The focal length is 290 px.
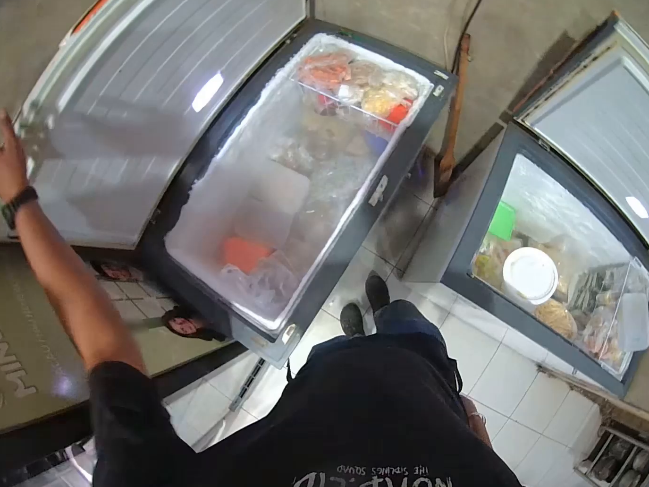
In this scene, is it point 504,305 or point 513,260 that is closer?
point 504,305

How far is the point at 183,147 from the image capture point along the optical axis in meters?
0.751

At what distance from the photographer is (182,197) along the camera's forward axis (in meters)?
0.830

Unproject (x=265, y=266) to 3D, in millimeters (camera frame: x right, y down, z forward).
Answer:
(-221, 85, 1063)

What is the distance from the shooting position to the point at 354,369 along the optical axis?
0.510 m

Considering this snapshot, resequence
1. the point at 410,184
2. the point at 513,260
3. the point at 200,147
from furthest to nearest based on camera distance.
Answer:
the point at 410,184, the point at 513,260, the point at 200,147

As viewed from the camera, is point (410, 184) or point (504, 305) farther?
point (410, 184)

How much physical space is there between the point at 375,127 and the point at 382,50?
29.7 centimetres

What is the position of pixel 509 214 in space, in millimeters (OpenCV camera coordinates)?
(754, -126, 1016)

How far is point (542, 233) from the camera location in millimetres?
1069

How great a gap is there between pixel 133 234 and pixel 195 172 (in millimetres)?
273

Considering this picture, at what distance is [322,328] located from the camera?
53.23 inches

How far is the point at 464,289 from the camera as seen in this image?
0.723m

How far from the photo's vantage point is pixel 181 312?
78.1 cm

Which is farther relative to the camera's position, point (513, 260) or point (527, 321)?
point (513, 260)

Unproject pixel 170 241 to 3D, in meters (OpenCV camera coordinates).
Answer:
(-0.495, -0.012, 0.839)

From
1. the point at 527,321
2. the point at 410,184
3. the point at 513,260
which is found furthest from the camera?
the point at 410,184

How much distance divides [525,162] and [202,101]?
3.347 feet

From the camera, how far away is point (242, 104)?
83.7 cm

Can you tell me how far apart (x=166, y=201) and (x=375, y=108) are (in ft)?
2.364

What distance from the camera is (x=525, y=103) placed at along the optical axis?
648 mm

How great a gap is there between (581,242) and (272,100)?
4.536ft

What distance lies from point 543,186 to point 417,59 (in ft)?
2.081
